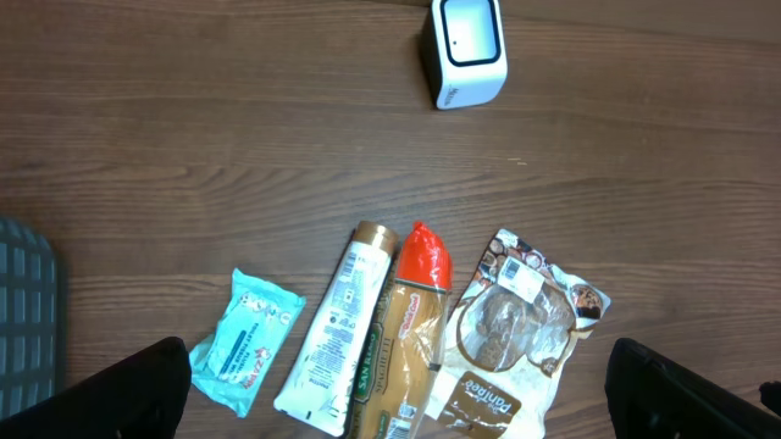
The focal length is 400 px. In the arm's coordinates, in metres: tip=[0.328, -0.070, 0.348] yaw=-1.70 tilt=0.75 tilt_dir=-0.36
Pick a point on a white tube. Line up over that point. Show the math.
White tube: pixel (339, 342)
Spot straight below the gripper: (322, 337)
Error right in the image ≈ 0.017 m
Error up in the image ≈ -0.005 m
Image right, in the arm's axes = (cos(yaw), sin(yaw)) = (cos(-1.70), sin(-1.70)) = (-0.129, -0.992)
Image up, in the arm's axes = (-sin(yaw), cos(yaw)) = (0.992, -0.129)
Move = error right * image right + error up * image up = 0.017 * (-0.129, -0.992) + (-0.005) * (0.992, -0.129) = (-0.007, -0.016) m
New position = tip + move = (0.328, -0.070) + (-0.007, -0.016) = (0.321, -0.086) m
Length of the move = sqrt((-0.007)^2 + (-0.016)^2) = 0.017 m
Lined up to begin with (within 0.02 m)? 0.017 < 0.02, so yes
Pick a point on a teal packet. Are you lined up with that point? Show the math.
Teal packet: pixel (248, 342)
Spot straight below the gripper: (322, 337)
Error right in the image ≈ -0.073 m
Error up in the image ≈ -0.005 m
Image right, in the arm's axes = (cos(yaw), sin(yaw)) = (cos(-1.70), sin(-1.70)) = (-0.129, -0.992)
Image up, in the arm's axes = (-sin(yaw), cos(yaw)) = (0.992, -0.129)
Move = error right * image right + error up * image up = -0.073 * (-0.129, -0.992) + (-0.005) * (0.992, -0.129) = (0.004, 0.073) m
New position = tip + move = (0.328, -0.070) + (0.004, 0.073) = (0.332, 0.003) m
Length of the move = sqrt(0.004^2 + 0.073^2) = 0.073 m
Lined up (within 0.02 m)? 0.073 >= 0.02, so no
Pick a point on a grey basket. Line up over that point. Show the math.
Grey basket: pixel (25, 318)
Spot straight below the gripper: (322, 337)
Error right in the image ≈ -0.238 m
Error up in the image ≈ 0.012 m
Image right, in the arm's axes = (cos(yaw), sin(yaw)) = (cos(-1.70), sin(-1.70)) = (-0.129, -0.992)
Image up, in the arm's axes = (-sin(yaw), cos(yaw)) = (0.992, -0.129)
Move = error right * image right + error up * image up = -0.238 * (-0.129, -0.992) + 0.012 * (0.992, -0.129) = (0.043, 0.235) m
New position = tip + move = (0.328, -0.070) + (0.043, 0.235) = (0.371, 0.165) m
Length of the move = sqrt(0.043^2 + 0.235^2) = 0.239 m
Lined up to begin with (within 0.02 m)? 0.239 >= 0.02, so no
